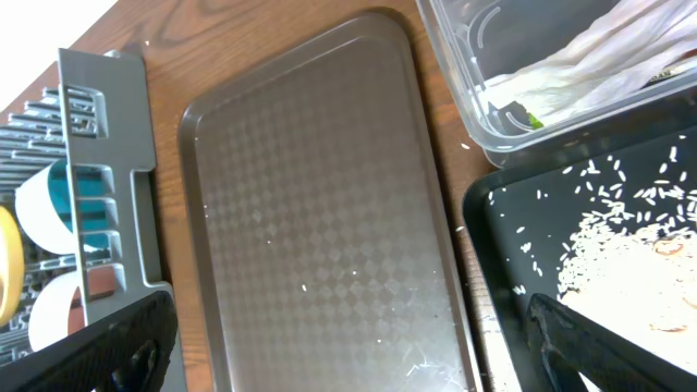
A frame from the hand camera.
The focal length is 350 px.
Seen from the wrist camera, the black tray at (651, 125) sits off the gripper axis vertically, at 2.0 cm up.
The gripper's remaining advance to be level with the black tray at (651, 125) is 14.3 cm.
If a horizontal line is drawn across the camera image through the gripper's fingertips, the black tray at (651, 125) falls above it.
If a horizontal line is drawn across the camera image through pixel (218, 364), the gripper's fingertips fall above it.
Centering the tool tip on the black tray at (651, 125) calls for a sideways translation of 18.8 cm to the right.
